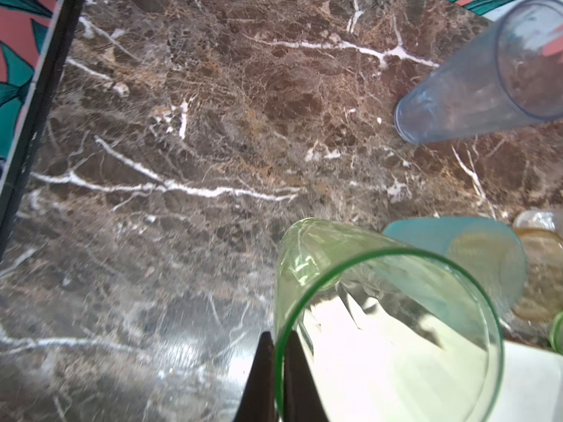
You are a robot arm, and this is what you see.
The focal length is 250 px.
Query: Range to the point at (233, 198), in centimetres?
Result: About 29.0 centimetres
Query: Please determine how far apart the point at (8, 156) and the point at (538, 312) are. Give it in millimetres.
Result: About 708 millimetres
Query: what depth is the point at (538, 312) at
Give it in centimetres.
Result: About 35.3 centimetres
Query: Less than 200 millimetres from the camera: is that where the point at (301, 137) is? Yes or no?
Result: No
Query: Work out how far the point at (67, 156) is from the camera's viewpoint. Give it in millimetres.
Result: About 263 millimetres
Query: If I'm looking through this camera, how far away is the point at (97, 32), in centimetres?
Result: About 26.3 centimetres
